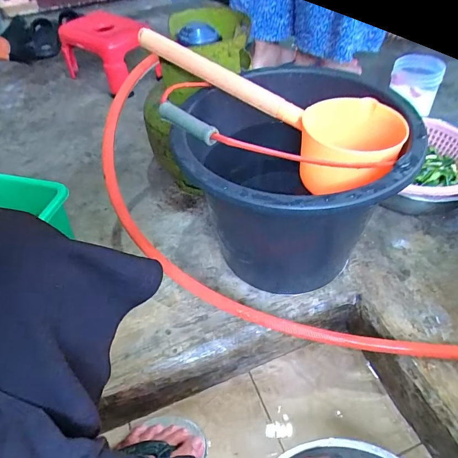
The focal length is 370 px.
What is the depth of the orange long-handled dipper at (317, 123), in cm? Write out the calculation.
Edges: (140, 45), (408, 130)
Actual span ≈ 40.6 cm
Apparent span = √((408 - 140)² + (130 - 45)²) = 281 px
Depth = focal length × actual span / apparent span = 370 × 40.6 / 281 = 53.5 cm
